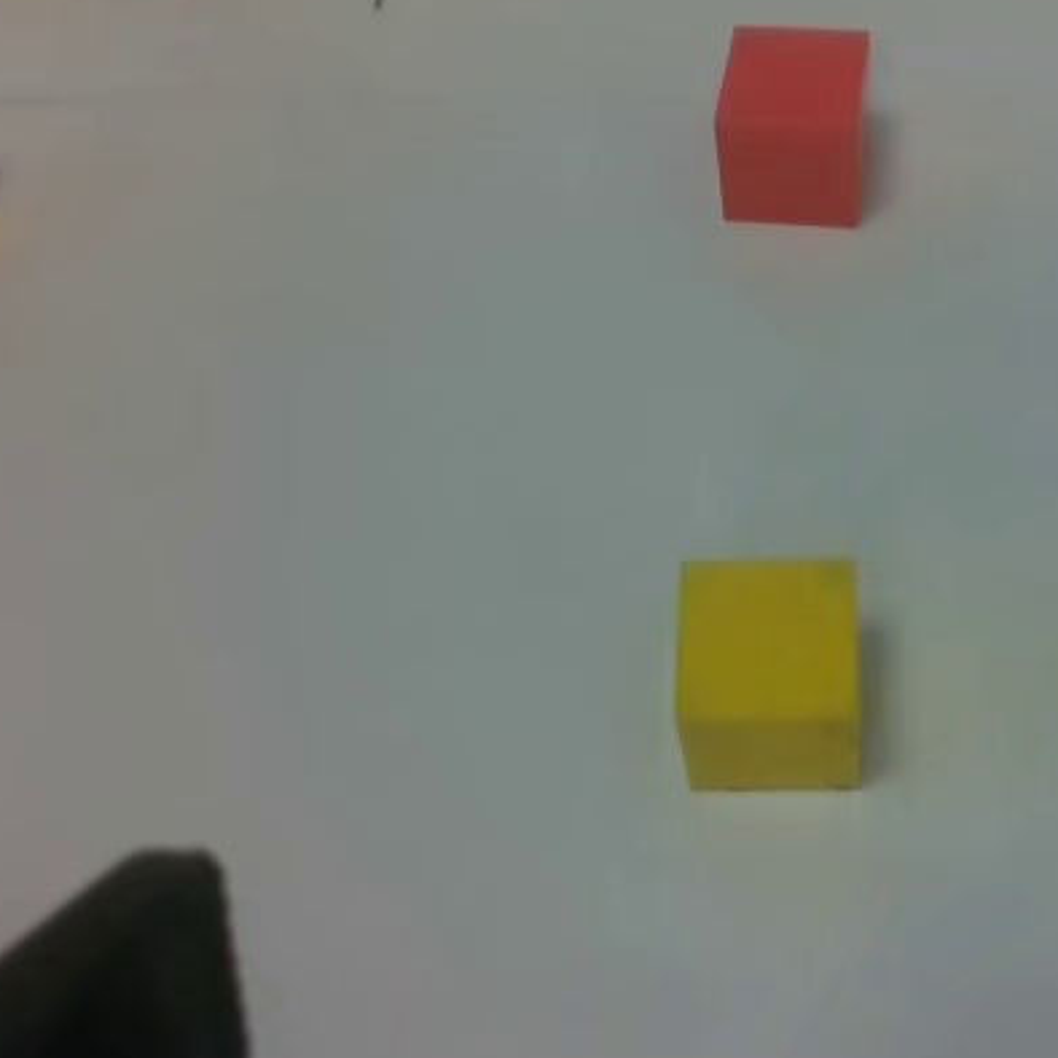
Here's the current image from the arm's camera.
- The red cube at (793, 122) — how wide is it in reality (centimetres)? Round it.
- 4 cm
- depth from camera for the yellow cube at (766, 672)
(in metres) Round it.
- 0.35 m
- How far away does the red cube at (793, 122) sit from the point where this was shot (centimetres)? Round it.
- 46 cm
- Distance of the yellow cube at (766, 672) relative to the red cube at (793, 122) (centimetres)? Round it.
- 18 cm
